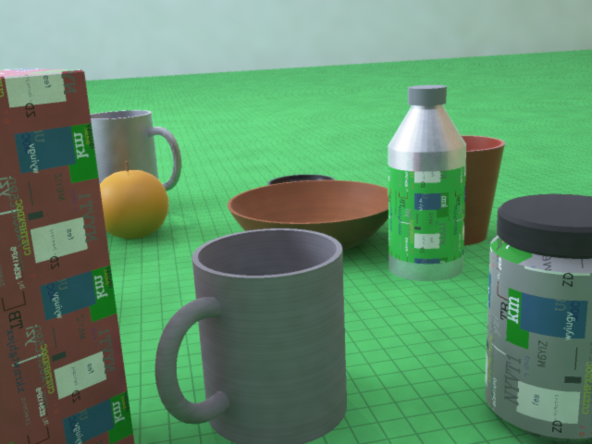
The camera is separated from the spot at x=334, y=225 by 21.9 inches.
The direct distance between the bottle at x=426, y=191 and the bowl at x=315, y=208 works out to 7.9 inches.
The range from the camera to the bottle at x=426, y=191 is 20.2 inches.
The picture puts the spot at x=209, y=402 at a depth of 12.8 inches.
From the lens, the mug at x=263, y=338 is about 12.3 inches away.
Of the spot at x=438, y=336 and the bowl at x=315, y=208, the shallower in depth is the spot at x=438, y=336.
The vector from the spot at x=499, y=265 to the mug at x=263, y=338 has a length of 4.7 inches.
